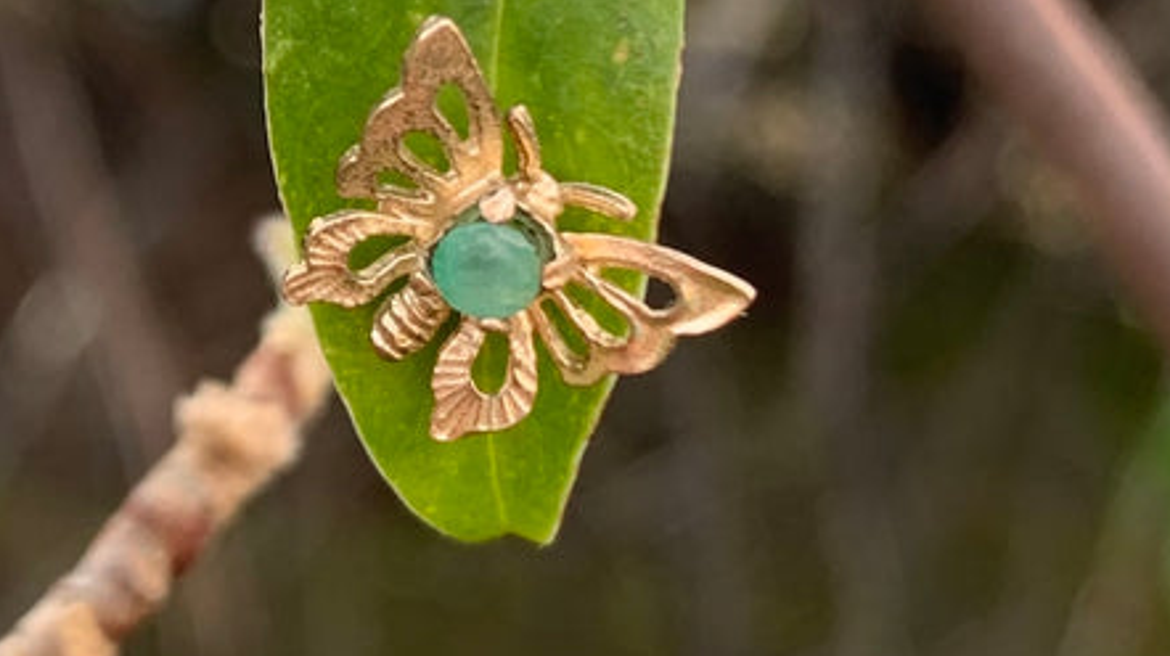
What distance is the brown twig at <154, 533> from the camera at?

94 mm.

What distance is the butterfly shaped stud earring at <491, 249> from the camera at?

81 mm.

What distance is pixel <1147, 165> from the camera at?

109 mm.

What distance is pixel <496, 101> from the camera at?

81 mm.

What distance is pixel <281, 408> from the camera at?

95 mm.

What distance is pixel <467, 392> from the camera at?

82 mm.

